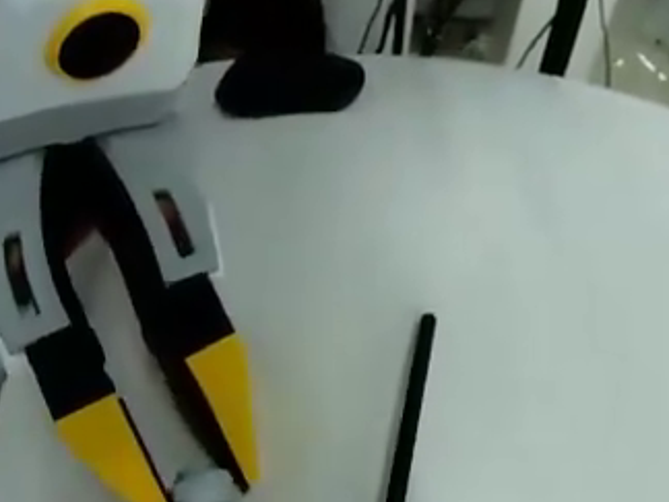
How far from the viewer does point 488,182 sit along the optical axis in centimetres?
23.4

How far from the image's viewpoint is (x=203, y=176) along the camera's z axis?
24.2cm

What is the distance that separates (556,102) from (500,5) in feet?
5.774

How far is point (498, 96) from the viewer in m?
0.307

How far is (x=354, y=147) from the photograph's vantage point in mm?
254

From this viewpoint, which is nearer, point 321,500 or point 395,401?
point 321,500

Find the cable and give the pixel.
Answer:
[413,379]

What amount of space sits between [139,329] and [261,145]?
13.3 cm

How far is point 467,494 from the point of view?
0.127 m

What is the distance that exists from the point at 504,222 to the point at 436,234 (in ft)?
0.129

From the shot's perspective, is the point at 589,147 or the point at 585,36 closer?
the point at 589,147

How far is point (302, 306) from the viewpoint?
18.1 centimetres

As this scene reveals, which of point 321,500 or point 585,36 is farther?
point 585,36

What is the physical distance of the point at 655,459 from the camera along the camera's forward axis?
12.7cm

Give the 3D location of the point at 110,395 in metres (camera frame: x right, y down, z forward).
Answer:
(-0.064, 0.037, 0.107)

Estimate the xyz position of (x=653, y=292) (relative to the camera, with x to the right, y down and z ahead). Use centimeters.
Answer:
(16.5, 1.5, 18.4)

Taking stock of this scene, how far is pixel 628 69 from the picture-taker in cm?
230.5

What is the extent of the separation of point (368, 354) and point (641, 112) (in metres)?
0.353
